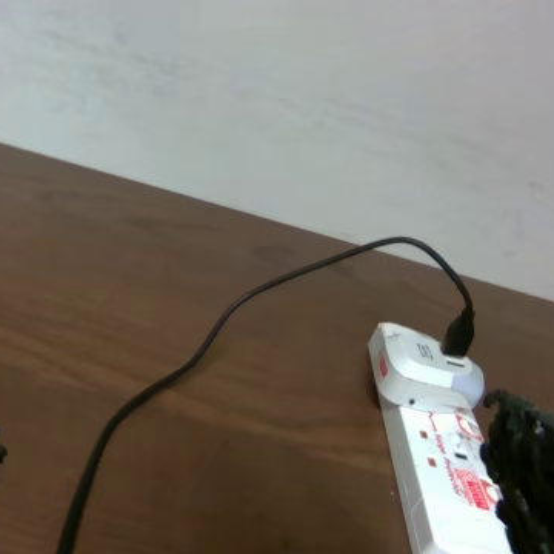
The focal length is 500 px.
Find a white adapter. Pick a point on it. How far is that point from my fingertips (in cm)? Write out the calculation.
Where the fingertips would meet: at (223, 457), depth ≈ 9.5 cm
White adapter: at (430, 382), depth ≈ 32.6 cm
Ahead = object depth - fingertip depth = 32.6 - 9.5 = 23.1 cm
Right of the fingertips ≈ 13.5 cm
Down from the fingertips ≈ 3.6 cm
Straight-line distance = √(ahead² + right² + down²) = √(23.1² + 13.5² + 3.6²) = 27.0 cm
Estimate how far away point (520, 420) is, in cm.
8.5
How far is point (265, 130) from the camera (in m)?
0.573
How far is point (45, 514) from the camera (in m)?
0.239
